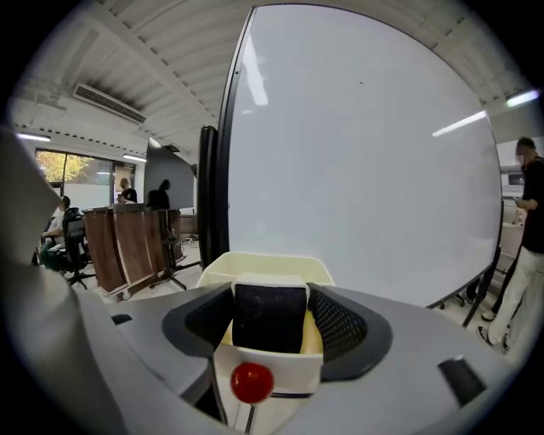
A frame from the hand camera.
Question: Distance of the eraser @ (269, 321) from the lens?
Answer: Around 8.1 centimetres

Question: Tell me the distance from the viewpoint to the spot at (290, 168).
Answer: Around 14.5 centimetres

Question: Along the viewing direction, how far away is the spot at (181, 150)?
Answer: Around 342.5 centimetres

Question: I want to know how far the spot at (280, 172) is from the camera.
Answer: Around 14.6 centimetres

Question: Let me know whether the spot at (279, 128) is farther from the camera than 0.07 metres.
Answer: Yes

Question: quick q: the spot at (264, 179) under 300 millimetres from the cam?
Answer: Yes

